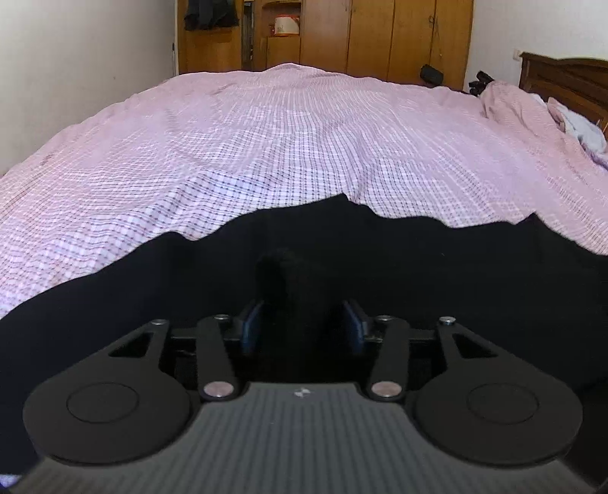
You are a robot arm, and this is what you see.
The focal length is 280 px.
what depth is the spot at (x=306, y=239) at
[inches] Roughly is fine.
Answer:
Looks like 9 in.
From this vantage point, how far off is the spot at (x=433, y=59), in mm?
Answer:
It's about 2189 mm away.
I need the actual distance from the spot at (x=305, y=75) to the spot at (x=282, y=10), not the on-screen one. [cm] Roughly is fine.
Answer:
It comes to 207 cm.
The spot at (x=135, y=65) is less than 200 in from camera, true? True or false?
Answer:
True
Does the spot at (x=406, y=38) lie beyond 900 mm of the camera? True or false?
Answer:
True
